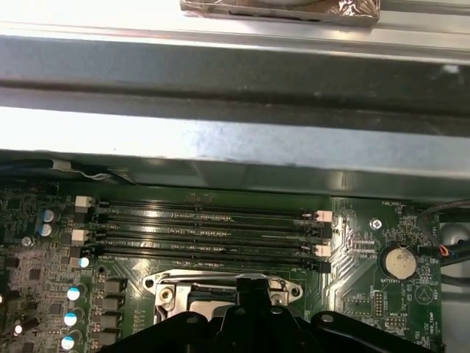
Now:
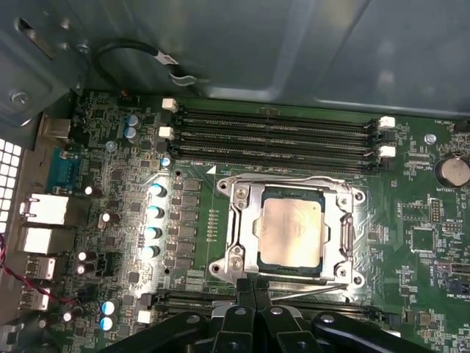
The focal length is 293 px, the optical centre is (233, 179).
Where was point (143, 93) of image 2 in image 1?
[63, 179]
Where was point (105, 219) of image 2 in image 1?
[17, 331]
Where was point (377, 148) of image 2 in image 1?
[314, 243]
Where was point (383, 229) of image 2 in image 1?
hidden
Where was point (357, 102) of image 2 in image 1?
[294, 188]
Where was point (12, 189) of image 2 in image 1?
out of view
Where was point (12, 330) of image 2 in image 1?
out of view
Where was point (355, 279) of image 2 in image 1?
out of view
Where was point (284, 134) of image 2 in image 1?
[215, 225]
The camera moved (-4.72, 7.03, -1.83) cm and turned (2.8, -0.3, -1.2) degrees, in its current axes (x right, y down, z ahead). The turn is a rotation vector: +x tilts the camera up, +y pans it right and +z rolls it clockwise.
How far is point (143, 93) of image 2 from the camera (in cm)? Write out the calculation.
Match in image 1: (63, 179)
Lens distortion: small
With the camera's turn undone = (63, 179) rotated by (-2.8, 0.3, 1.2) degrees = (65, 190)
Parallax in y = 190 - 93 = 97 px
Pixels from centre = 190 - 179 = 11 px
Depth = (focal length * move down - pixels from centre * move ahead) / parallax = (293 * 7.03 - 11 * (-1.83)) / 97 = (2059.79 - (-20.13)) / 97 = 2079.92 / 97 = 21.4 cm
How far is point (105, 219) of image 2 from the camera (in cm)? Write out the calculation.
Match in image 1: (17, 331)
Lens distortion: small
With the camera's turn undone = (17, 331) rotated by (-2.8, 0.3, 1.2) degrees = (10, 344)
Parallax in y = 344 - 219 = 125 px
Pixels from centre = 344 - 179 = 165 px
Depth = (focal length * move down - pixels from centre * move ahead) / parallax = (293 * 7.03 - 165 * (-1.83)) / 125 = (2059.79 - (-301.95)) / 125 = 2361.74 / 125 = 18.9 cm
